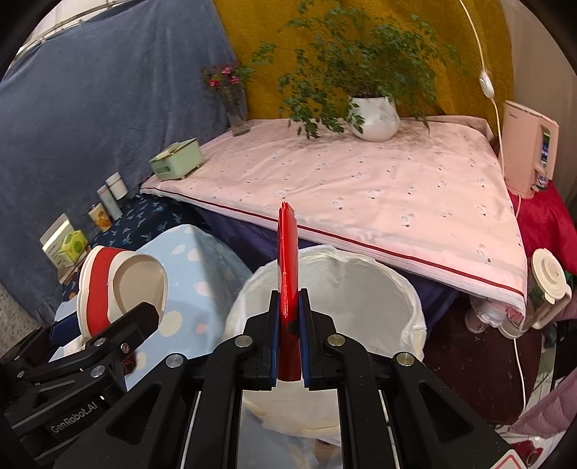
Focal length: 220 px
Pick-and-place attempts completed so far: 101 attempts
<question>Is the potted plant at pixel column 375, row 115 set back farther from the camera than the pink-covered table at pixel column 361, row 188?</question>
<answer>yes</answer>
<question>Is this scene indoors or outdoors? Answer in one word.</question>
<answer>Indoors</answer>
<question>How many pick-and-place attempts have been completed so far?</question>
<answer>101 attempts</answer>
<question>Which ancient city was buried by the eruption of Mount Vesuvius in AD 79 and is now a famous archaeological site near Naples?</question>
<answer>The city was Pompeii.</answer>
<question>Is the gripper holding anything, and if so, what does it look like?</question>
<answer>It seems to be holding a long, thin red object upright between its fingers.</answer>
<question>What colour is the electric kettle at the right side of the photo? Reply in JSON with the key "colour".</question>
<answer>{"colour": "pink"}</answer>
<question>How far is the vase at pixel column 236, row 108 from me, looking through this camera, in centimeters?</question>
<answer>100.8</answer>
